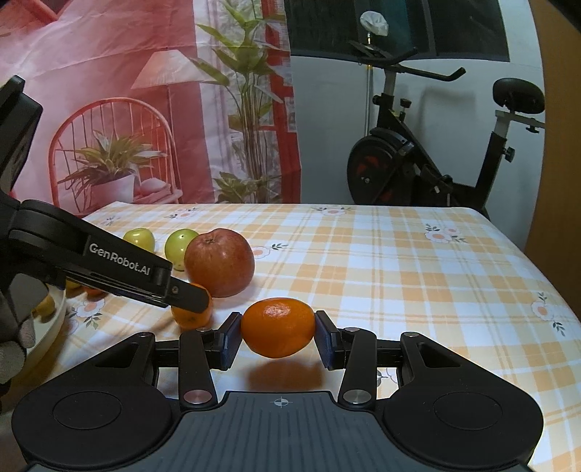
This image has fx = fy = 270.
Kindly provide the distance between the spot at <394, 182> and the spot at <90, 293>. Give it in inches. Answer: 49.2 inches
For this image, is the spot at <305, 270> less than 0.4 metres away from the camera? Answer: Yes
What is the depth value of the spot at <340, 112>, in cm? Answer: 138.9 centimetres
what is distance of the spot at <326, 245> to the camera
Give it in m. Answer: 0.323 metres
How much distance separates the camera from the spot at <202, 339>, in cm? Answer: 9.3 centimetres
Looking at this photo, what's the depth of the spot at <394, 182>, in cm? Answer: 116.5 centimetres
